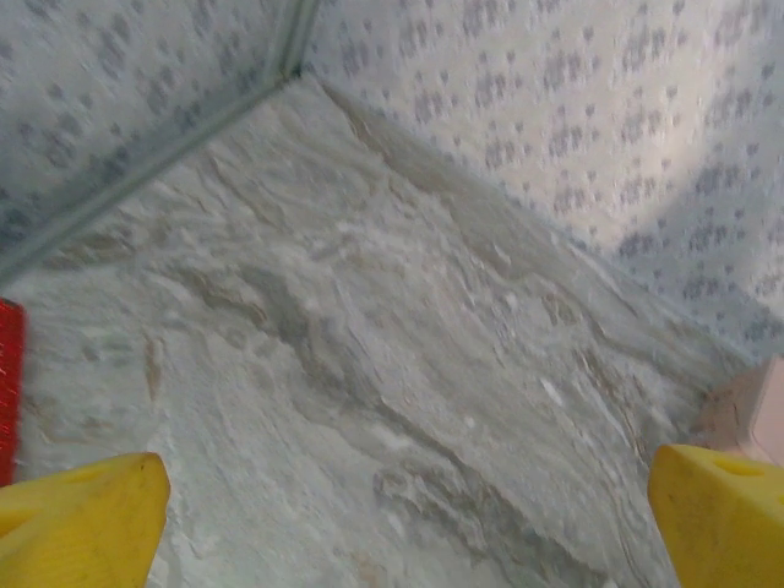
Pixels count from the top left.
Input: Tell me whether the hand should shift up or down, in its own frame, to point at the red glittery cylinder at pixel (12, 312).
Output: down
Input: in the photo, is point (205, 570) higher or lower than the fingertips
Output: lower
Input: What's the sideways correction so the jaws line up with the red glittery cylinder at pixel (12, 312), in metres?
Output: left 0.244 metres
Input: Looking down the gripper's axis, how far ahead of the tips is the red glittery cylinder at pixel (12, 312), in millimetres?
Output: 191 millimetres
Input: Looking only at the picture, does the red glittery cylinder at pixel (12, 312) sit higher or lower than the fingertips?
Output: higher
